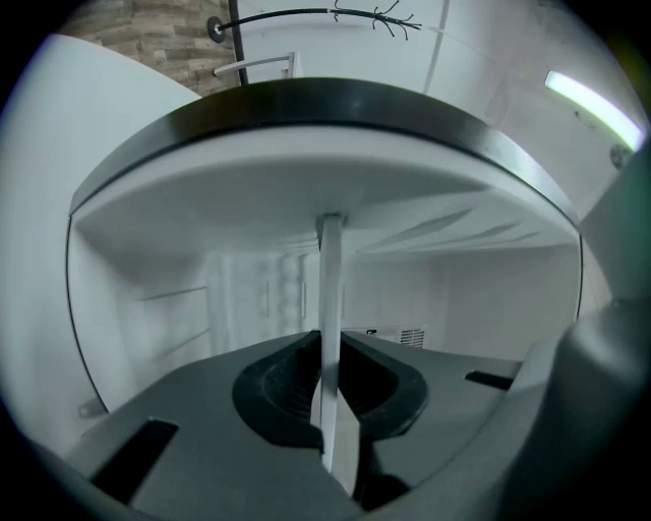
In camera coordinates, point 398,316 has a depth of 23.0 cm.
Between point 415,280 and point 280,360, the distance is 24.1 cm.
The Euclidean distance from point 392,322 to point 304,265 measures 16.9 cm.
